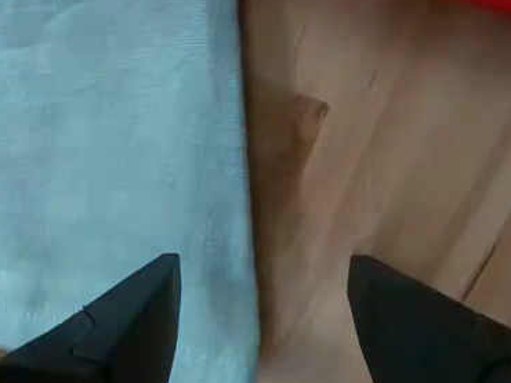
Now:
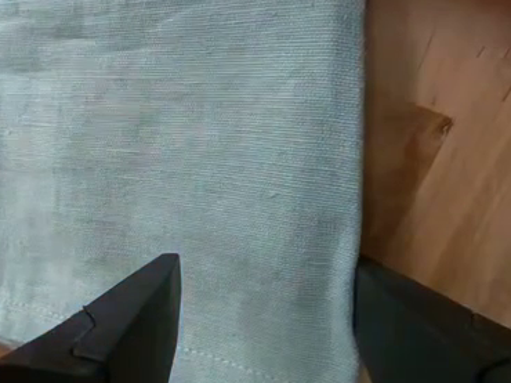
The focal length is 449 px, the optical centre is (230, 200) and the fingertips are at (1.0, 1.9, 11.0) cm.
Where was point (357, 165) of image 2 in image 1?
[241, 152]
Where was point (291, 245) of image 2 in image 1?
[190, 229]
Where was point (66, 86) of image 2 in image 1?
out of view
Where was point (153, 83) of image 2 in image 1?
[53, 79]
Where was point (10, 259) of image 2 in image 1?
out of view
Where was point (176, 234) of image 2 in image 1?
[87, 223]
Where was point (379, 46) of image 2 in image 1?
[254, 37]
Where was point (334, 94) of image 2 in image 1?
[216, 86]
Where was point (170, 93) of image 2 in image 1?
[69, 88]
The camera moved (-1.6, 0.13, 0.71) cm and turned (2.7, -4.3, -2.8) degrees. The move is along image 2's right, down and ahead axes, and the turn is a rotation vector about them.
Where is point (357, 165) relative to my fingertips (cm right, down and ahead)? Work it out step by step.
Same point in image 1: (241, 152)
Lens distortion: small
Without the rotation = (241, 152) rotated by (-2.7, 4.3, 2.8) degrees = (277, 175)
Shift in x = 277 - 357 = -80 px
Pixels from centre = 277 - 230 = 47 px
Depth = (focal length * move right - pixels from centre * move ahead) / shift = (449 * (-1.6) - 47 * 0.71) / (-80) = (-718.4 - 33.37) / (-80) = -751.77 / (-80) = 9.4 cm
Right of the camera = (x - centre x) * depth / focal length = (357 - 230) * 9.4 / 449 = 2.7 cm
Down from the camera = (y - centre y) * depth / focal length = (165 - 200) * 9.4 / 449 = -0.7 cm
Offset = (right, down, depth) - fingertips = (2.7, -0.7, 9.4) - (1.0, 1.9, 11.0) = (1.7, -2.6, -1.6) cm
If I closed now, would that point be between the fingertips? no
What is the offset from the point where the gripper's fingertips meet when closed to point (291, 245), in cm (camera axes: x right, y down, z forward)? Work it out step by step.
Same point in image 1: (190, 229)
Lens distortion: small
Without the rotation = (190, 229) rotated by (-2.7, 4.3, 2.8) degrees = (222, 249)
Shift in x = 222 - 291 = -69 px
Pixels from centre = 222 - 230 = -8 px
Depth = (focal length * move right - pixels from centre * move ahead) / shift = (449 * (-1.6) - (-8) * 0.71) / (-69) = (-718.4 - (-5.68)) / (-69) = -712.72 / (-69) = 10.3 cm
Right of the camera = (x - centre x) * depth / focal length = (291 - 230) * 10.3 / 449 = 1.4 cm
Down from the camera = (y - centre y) * depth / focal length = (245 - 200) * 10.3 / 449 = 1.0 cm
Offset = (right, down, depth) - fingertips = (1.4, 1.0, 10.3) - (1.0, 1.9, 11.0) = (0.4, -0.9, -0.7) cm
If I closed now, would that point be between the fingertips? maybe
